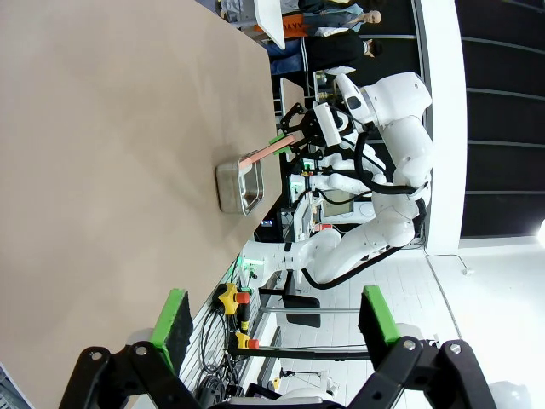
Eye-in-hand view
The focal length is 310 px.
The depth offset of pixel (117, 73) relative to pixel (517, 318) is -2.1 metres.
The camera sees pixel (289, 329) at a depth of 3.2 metres.
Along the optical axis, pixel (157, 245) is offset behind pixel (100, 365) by 0.3 metres.
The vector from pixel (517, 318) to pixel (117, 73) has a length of 3.9 metres.
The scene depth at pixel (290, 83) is 2.3 metres.
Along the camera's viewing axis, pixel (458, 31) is 3.2 metres out.
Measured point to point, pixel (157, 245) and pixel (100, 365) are 0.4 metres apart.
